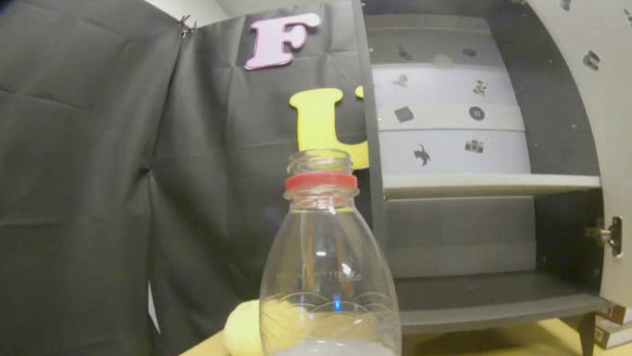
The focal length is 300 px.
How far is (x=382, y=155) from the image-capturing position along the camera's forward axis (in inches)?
26.44

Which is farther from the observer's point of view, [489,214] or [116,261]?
[116,261]

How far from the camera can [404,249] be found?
0.601 metres

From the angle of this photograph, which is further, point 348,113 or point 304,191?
point 348,113

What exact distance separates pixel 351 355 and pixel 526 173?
70.8 cm

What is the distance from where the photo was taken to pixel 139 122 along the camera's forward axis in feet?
2.896

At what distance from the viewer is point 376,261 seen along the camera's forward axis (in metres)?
0.112

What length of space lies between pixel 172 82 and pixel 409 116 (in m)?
0.905

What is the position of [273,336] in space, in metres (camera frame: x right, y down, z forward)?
(-0.018, 0.069, 0.099)

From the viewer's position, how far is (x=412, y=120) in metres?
0.676

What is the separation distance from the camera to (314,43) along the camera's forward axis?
103.1 centimetres

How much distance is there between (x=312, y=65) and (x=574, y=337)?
1.179m

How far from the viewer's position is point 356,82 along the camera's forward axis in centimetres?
93.1

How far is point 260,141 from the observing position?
0.909 metres

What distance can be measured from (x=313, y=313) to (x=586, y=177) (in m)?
0.484

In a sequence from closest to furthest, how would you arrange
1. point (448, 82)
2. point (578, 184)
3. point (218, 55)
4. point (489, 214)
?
point (578, 184), point (489, 214), point (448, 82), point (218, 55)

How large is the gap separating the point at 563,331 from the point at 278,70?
3.986 ft

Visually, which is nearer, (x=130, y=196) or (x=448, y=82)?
(x=448, y=82)

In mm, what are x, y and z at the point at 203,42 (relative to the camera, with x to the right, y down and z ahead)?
(-491, -696, 1091)

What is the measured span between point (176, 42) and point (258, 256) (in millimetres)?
1108

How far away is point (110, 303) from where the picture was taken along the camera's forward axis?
0.629 m

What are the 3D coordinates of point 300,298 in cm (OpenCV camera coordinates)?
(-0.6, 5.0, 10.0)

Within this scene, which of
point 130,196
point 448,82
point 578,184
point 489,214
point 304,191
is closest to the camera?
point 304,191
